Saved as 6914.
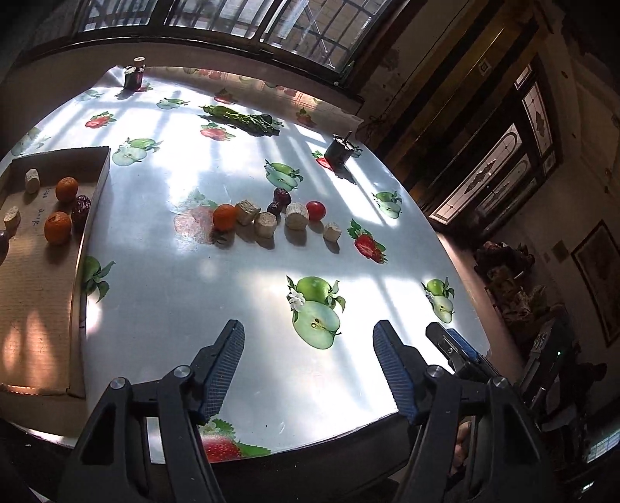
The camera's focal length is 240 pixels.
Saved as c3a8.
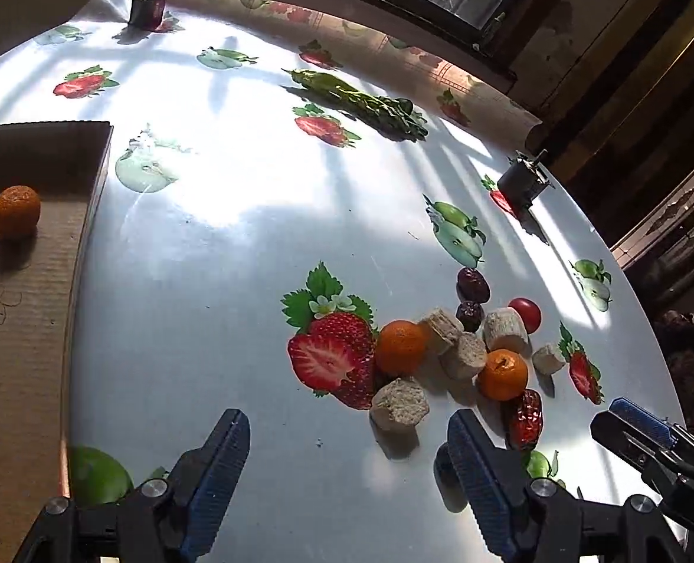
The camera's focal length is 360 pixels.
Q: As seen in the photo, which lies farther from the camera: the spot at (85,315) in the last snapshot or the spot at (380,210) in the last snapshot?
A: the spot at (380,210) in the last snapshot
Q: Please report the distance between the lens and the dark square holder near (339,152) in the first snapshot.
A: 52.1cm
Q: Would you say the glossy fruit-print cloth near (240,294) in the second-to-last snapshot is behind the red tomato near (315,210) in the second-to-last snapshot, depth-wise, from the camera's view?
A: no
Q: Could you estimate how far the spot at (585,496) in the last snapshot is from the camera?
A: 20.9cm
